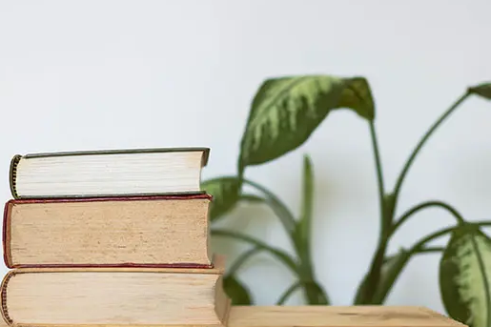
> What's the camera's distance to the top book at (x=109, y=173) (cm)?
66.6 centimeters.
